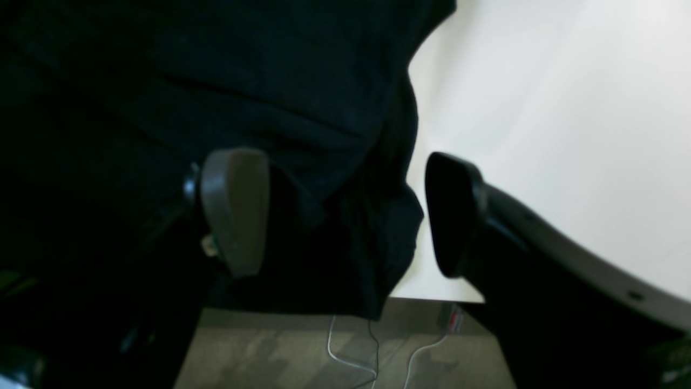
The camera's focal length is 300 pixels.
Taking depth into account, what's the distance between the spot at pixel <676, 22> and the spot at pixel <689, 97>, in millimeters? 59
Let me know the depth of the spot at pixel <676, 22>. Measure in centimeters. 20.6
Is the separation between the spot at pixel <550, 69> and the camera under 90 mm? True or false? false
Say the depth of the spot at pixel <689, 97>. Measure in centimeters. 22.3
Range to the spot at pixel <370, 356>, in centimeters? 108.8
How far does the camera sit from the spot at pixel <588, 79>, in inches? 7.7
